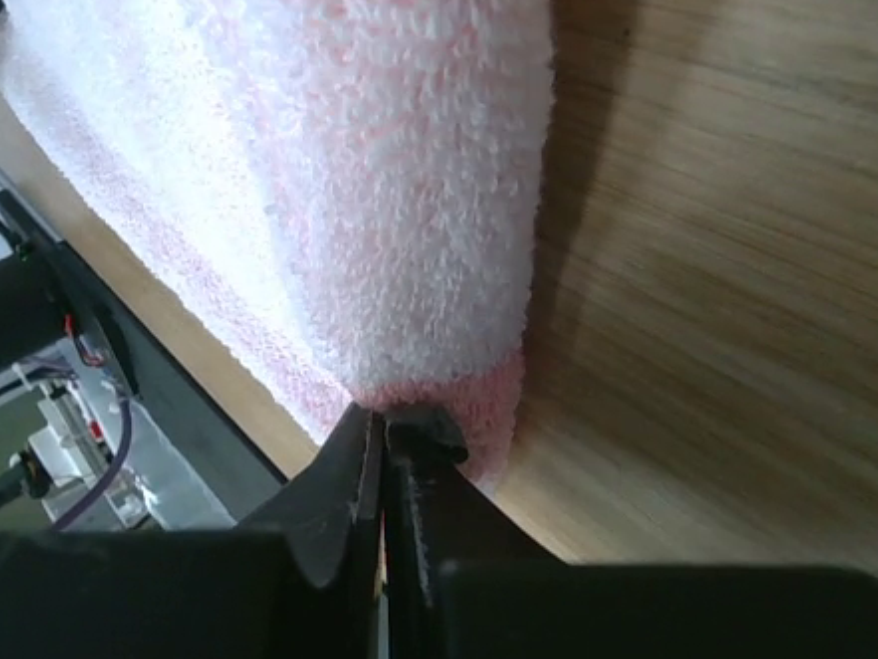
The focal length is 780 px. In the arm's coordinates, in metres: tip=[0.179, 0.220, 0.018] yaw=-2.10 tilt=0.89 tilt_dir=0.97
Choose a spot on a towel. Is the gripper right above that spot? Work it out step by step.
Towel: at (275, 54)
Spot straight below the gripper: (430, 387)
Gap right in the image ≈ -0.017 m
Gap up in the image ≈ 0.068 m
Image right, in the arm's axes = (cos(yaw), sin(yaw)) = (cos(-2.10), sin(-2.10)) = (-0.505, -0.863)
Image up, in the arm's axes = (-sin(yaw), cos(yaw)) = (0.863, -0.505)
Move = gap right × image right + gap up × image up = -0.017 × (-0.505, -0.863) + 0.068 × (0.863, -0.505) = (0.067, -0.020) m
New position = tip + move = (0.179, 0.220) + (0.067, -0.020) = (0.246, 0.200) m
Distance to move = √(0.067² + (-0.020)²) = 0.070 m
Lined up (within 0.02 m)? 0.070 ≥ 0.02, so no
